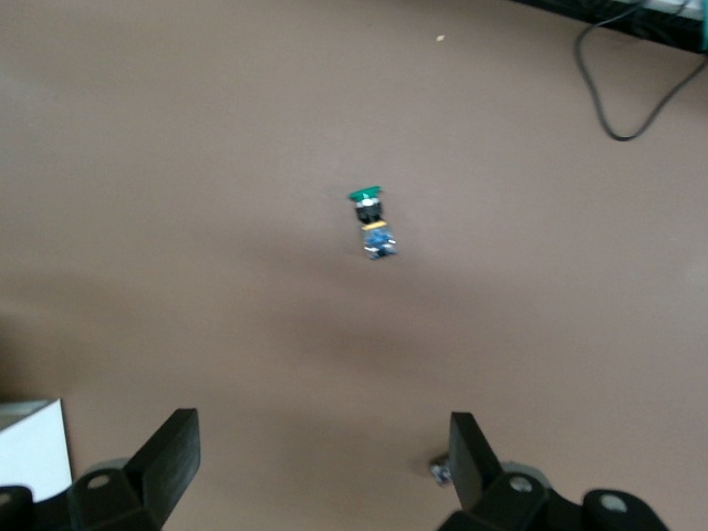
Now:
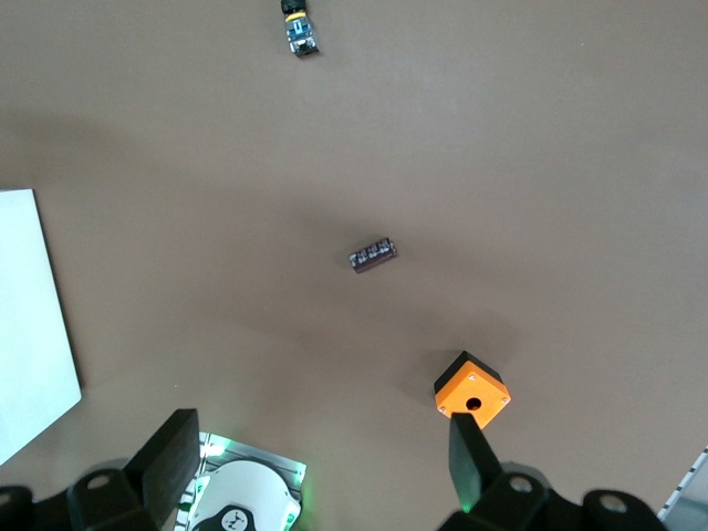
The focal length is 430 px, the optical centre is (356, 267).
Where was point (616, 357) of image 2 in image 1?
out of view
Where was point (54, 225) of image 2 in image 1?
[82, 437]
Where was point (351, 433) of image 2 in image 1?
out of view
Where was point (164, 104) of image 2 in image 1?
[219, 307]
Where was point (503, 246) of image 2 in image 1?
[603, 446]
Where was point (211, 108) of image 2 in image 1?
[273, 311]
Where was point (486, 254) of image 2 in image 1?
[583, 456]
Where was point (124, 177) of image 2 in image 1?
[169, 384]
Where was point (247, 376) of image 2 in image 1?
out of view
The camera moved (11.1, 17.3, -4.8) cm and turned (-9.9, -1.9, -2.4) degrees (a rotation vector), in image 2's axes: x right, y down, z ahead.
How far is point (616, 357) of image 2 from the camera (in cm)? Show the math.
Match in image 1: out of view, so can't triangulate
Estimated depth ≈ 63.2 cm
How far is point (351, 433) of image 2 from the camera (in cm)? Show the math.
Match in image 1: out of view, so can't triangulate
Estimated depth ≈ 70.7 cm
